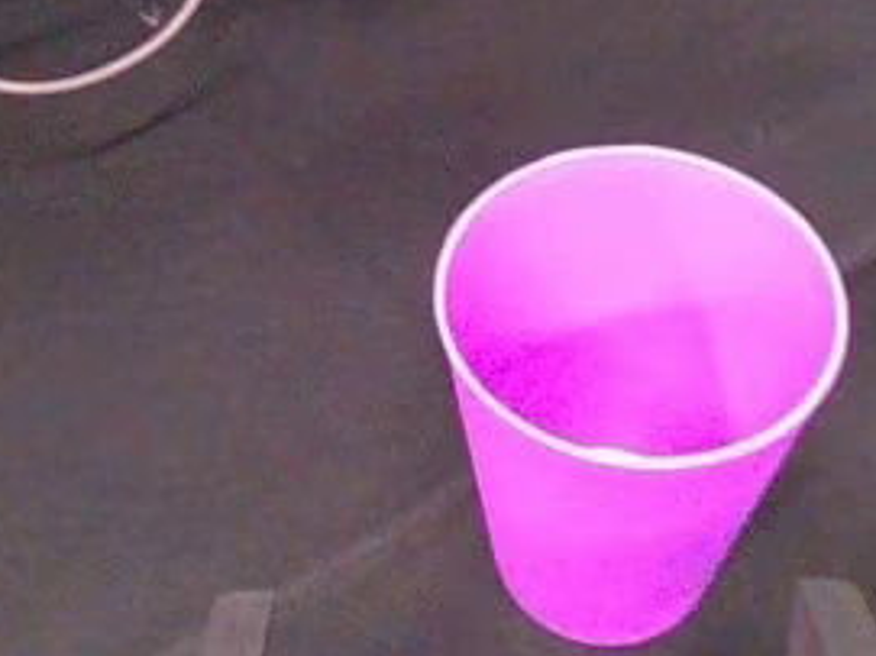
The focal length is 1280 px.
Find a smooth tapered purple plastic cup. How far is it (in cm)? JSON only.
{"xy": [641, 311], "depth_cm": 24.3}
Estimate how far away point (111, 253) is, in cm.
31.3
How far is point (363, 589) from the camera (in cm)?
25.3
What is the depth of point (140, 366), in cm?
29.0
